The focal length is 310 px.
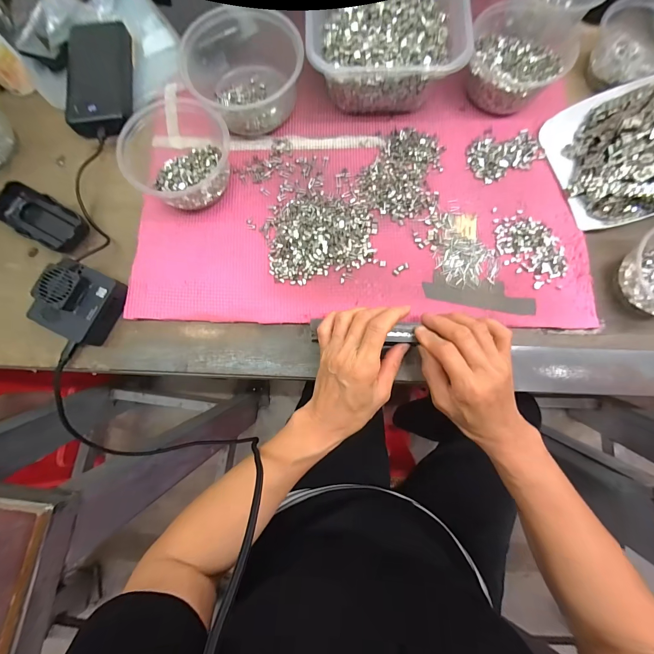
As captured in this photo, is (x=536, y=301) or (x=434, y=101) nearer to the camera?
(x=536, y=301)

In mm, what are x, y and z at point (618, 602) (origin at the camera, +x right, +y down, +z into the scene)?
(236, 223, 255)

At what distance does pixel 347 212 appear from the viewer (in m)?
0.370

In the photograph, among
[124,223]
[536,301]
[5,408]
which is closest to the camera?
[536,301]

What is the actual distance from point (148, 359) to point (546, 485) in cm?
42.5

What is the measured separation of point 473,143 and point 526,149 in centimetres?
6.3

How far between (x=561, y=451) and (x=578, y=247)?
1.213ft

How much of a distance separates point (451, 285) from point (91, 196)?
0.449 m

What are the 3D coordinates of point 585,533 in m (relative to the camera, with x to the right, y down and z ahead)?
(0.224, 0.179, 0.272)

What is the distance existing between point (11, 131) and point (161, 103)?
20.3 cm

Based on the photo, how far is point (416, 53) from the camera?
34.5 cm

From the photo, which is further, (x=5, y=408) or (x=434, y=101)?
(x=5, y=408)

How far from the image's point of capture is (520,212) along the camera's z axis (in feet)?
1.207

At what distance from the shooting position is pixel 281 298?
0.359 meters

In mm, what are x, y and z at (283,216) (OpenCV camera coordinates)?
(-52, -131, 373)

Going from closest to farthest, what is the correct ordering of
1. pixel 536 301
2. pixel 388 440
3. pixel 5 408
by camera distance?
pixel 536 301
pixel 388 440
pixel 5 408

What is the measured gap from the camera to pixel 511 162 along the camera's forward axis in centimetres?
37.8

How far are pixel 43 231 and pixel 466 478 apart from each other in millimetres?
723

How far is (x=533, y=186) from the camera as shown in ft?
1.239

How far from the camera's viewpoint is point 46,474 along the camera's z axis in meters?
0.838

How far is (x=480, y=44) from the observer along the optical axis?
1.244 feet

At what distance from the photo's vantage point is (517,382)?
34.2cm
